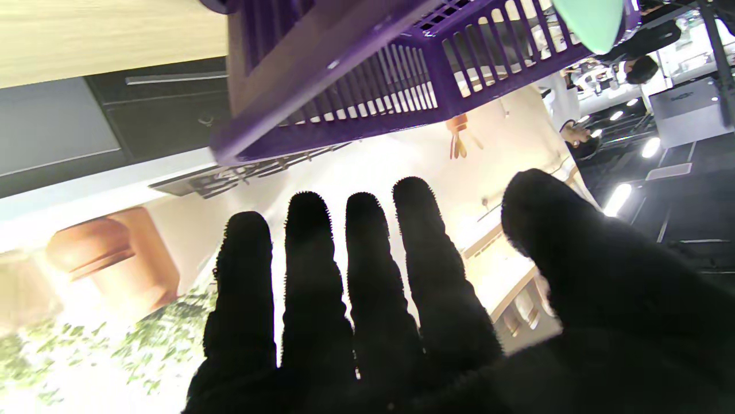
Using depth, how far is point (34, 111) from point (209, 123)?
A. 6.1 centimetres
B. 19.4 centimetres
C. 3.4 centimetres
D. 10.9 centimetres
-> B.
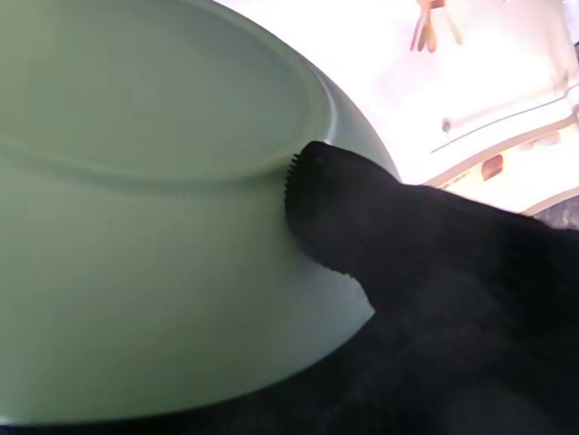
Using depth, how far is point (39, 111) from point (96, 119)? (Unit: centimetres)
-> 1.1 centimetres
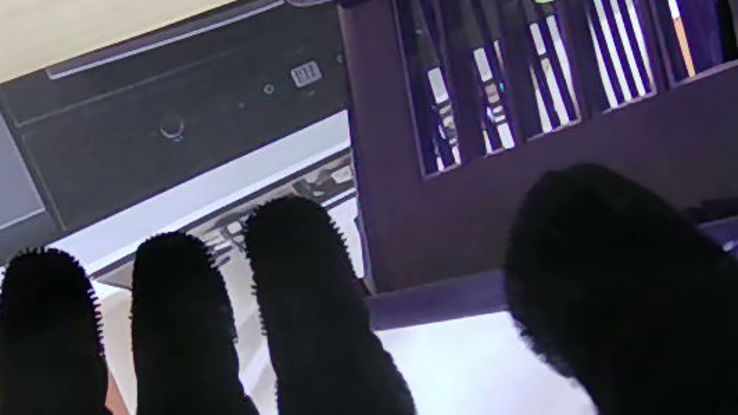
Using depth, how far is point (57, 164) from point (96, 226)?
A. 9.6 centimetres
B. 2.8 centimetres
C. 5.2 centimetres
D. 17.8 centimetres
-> C.
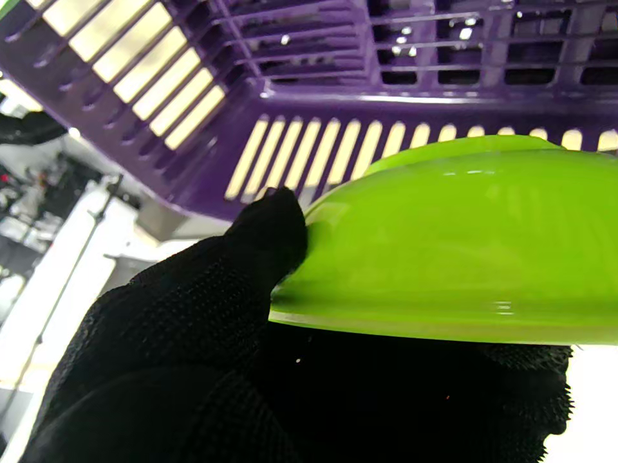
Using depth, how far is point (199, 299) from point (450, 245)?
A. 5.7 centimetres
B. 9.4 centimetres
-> A.
